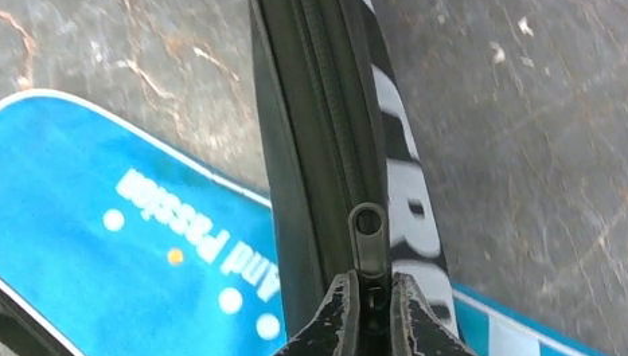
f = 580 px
The point at 311,337 lies at roughly 9.9 cm from the camera.
The point at 223,333 lies at roughly 30.7 cm from the camera.
The point at 137,320 lies at roughly 30.8 cm from the camera.
The point at 250,212 lies at roughly 32.6 cm from the camera.
